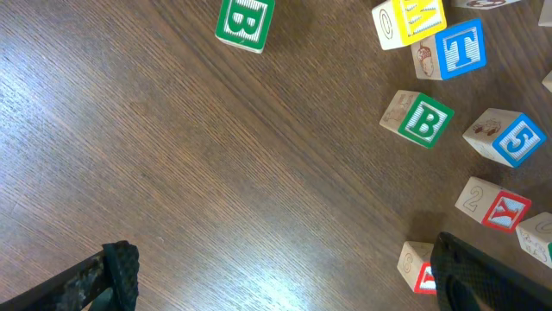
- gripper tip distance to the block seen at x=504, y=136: 19.9 cm
